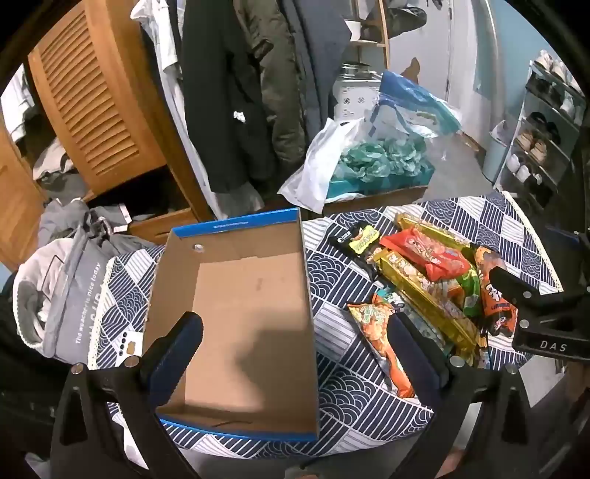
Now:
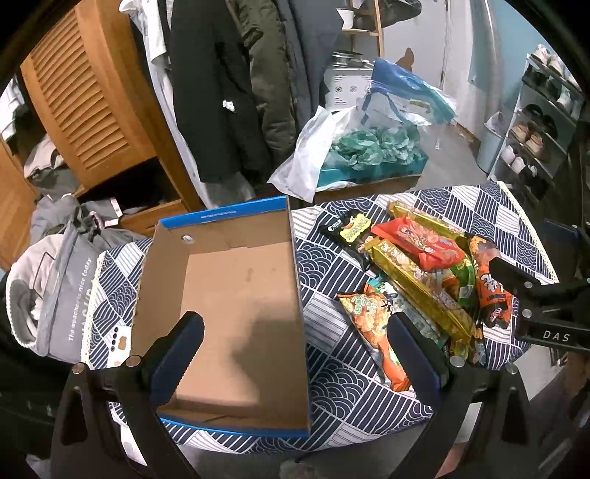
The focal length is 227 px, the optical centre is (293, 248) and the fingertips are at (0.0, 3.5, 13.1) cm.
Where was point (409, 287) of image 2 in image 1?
[416, 297]
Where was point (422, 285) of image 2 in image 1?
[428, 295]
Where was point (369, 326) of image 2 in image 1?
[377, 335]
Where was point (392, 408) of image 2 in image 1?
[398, 415]
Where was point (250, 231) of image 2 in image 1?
[261, 241]
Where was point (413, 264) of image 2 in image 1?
[420, 275]
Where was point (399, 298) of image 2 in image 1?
[406, 308]
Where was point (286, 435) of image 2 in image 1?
[294, 439]
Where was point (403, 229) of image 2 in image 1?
[410, 240]
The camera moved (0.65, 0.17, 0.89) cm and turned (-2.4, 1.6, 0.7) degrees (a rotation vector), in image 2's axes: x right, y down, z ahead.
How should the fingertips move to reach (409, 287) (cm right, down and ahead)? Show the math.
Same point in image 1: (416, 297)
Lens distortion: too large to triangulate
Depth by eye ≈ 29.1 cm
Right of the camera ≈ 16.6 cm
Down from the camera ≈ 5.7 cm
Offset = (right, down, depth) - fingertips = (16.6, 5.7, 29.1) - (0.0, 3.5, 13.1) = (16.6, 2.2, 16.0) cm
Would the fingertips close on that exact spot? no
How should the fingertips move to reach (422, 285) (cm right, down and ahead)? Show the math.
Same point in image 1: (428, 295)
Lens distortion: too large to triangulate
Depth by eye ≈ 27.5 cm
Right of the camera ≈ 17.8 cm
Down from the camera ≈ 5.1 cm
Offset = (right, down, depth) - fingertips = (17.8, 5.1, 27.5) - (0.0, 3.5, 13.1) = (17.8, 1.6, 14.4) cm
Would the fingertips close on that exact spot? no
